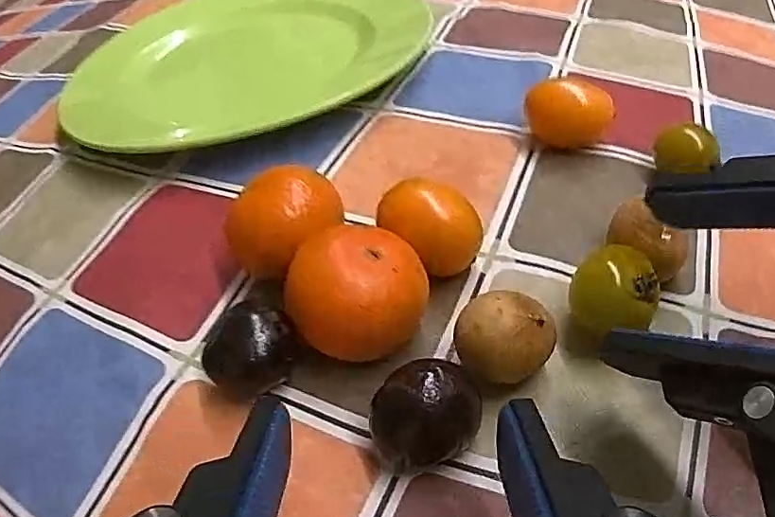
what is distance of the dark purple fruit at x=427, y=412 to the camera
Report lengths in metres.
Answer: I'd say 0.139 m.
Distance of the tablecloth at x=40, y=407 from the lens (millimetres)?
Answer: I'd estimate 167 mm.
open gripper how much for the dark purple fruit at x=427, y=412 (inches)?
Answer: That'd be about 1.1 in.
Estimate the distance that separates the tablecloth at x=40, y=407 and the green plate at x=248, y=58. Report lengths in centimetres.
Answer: Just about 23.1 cm.
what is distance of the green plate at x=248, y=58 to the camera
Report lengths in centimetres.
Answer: The green plate at x=248, y=58 sits about 32.0 cm away.
